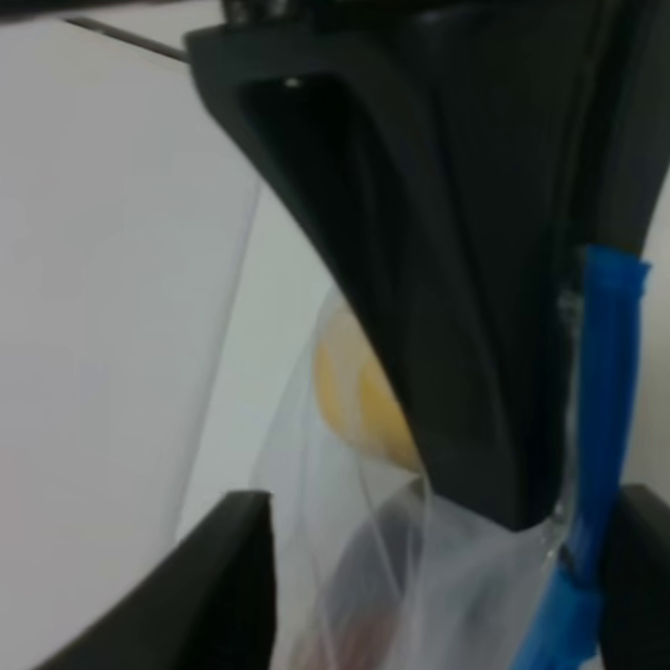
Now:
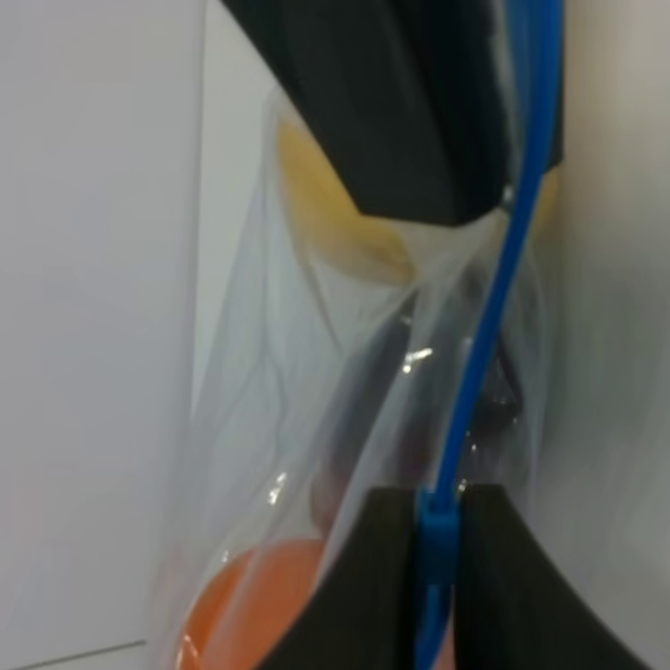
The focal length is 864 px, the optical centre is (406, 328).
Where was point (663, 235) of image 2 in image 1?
[632, 468]
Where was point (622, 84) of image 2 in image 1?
hidden
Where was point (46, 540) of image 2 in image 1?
[14, 644]
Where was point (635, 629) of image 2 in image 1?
out of view
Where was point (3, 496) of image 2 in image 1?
out of view
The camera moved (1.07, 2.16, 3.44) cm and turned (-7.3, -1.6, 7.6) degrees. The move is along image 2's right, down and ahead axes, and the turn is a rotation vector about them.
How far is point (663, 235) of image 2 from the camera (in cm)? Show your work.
In image 1: (632, 468)
Lens distortion: small
With the camera's turn undone = (632, 468) rotated by (7.3, 1.6, -7.6) degrees = (665, 325)
Parallax in y = 325 - 235 = 90 px
Pixels from centre = 325 - 328 = -3 px
Depth = (focal length * move down - pixels from centre * move ahead) / parallax = (864 * 2.16 - (-3) * 3.44) / 90 = (1866.24 - (-10.32)) / 90 = 1876.56 / 90 = 20.9 cm
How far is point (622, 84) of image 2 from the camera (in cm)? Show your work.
In image 1: hidden, so can't triangulate
Depth by eye: about 22.1 cm
